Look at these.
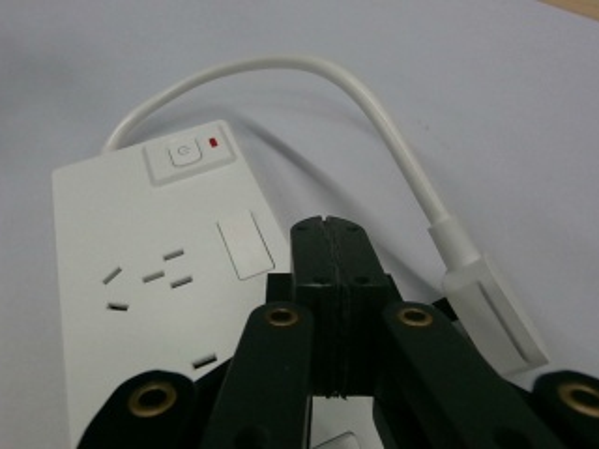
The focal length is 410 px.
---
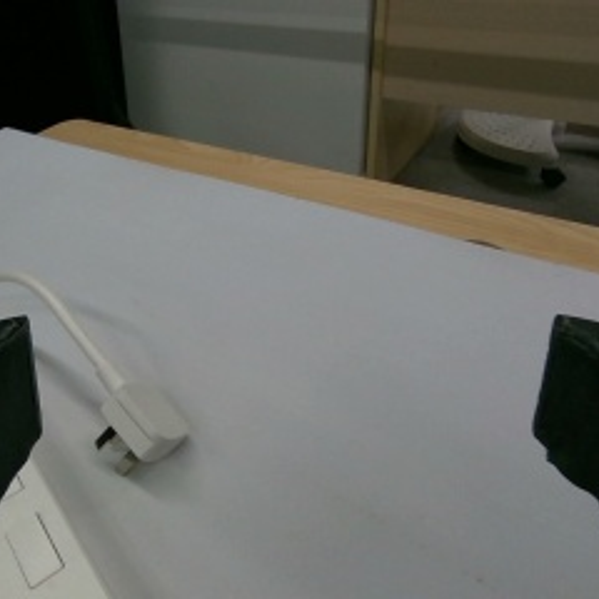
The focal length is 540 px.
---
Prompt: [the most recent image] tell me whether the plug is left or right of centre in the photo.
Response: left

